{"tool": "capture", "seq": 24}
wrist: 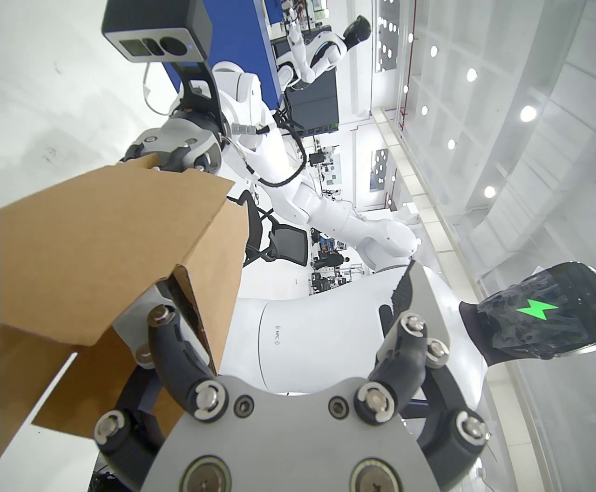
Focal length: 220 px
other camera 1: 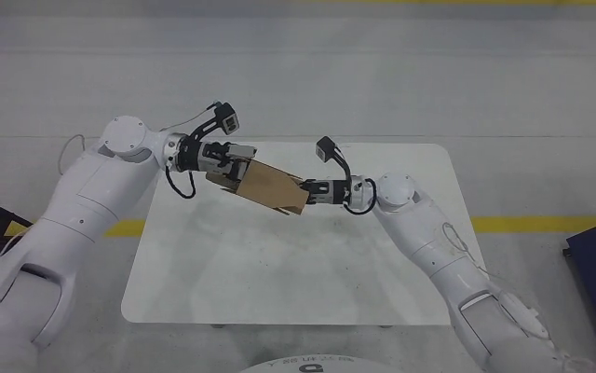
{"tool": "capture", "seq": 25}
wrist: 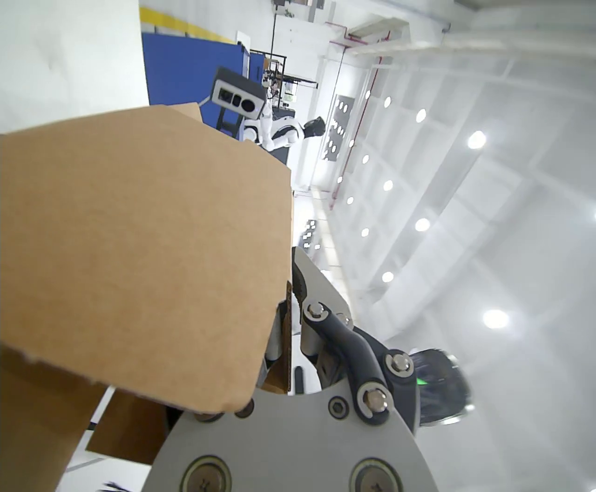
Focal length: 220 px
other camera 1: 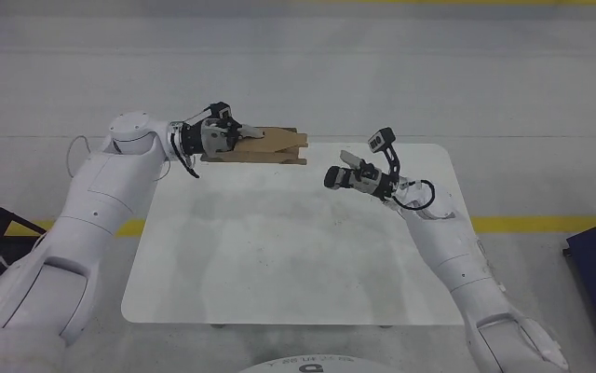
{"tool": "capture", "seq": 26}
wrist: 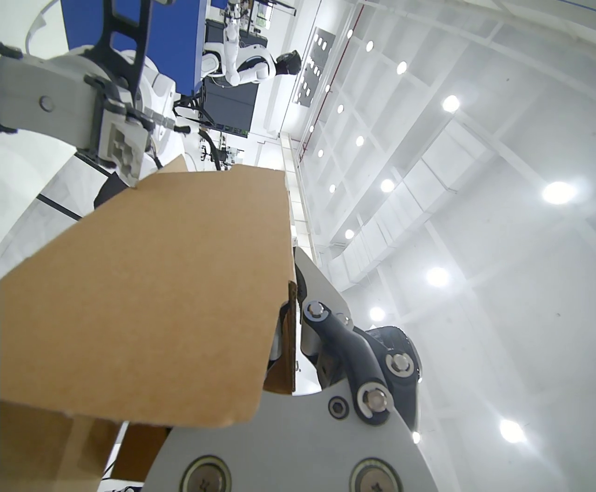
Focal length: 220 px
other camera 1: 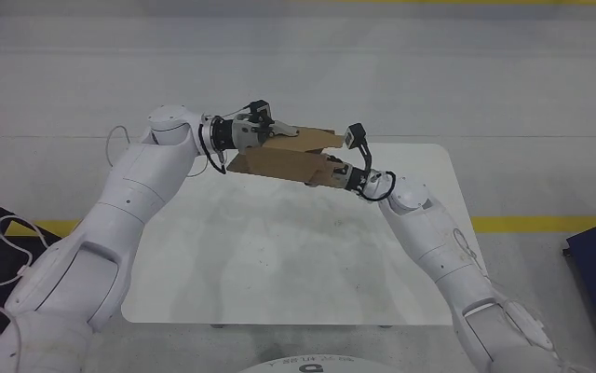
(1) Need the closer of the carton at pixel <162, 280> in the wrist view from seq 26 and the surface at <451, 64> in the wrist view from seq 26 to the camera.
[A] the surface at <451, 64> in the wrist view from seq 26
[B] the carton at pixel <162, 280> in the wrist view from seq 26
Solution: B
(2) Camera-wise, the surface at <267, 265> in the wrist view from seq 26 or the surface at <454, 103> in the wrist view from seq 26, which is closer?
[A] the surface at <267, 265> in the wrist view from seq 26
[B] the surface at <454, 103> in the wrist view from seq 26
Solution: A
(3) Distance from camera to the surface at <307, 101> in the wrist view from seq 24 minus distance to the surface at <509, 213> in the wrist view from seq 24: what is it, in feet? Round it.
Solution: 3 ft.
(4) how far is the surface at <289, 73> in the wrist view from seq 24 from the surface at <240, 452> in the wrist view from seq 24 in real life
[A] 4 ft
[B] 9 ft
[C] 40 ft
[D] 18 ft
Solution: B
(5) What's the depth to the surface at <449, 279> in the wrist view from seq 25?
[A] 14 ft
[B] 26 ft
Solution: A
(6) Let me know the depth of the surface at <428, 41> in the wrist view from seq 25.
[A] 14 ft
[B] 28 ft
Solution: A
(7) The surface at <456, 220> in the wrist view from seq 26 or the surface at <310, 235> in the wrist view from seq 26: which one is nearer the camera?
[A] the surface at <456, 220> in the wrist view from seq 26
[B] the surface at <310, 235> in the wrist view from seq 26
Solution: A
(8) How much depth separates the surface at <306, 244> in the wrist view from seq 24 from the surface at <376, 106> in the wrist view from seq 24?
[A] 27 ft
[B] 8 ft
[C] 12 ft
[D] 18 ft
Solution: D
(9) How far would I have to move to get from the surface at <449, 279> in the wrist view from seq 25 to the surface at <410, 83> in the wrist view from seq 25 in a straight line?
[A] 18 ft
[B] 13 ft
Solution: A
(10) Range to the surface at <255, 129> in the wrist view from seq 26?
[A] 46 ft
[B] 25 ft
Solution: B
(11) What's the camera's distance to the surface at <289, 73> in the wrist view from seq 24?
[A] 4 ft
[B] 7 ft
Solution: B
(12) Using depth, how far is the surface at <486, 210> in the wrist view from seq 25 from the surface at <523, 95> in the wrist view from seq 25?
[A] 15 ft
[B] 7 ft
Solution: B
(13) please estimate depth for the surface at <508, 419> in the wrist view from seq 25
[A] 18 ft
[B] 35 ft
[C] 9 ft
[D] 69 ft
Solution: C
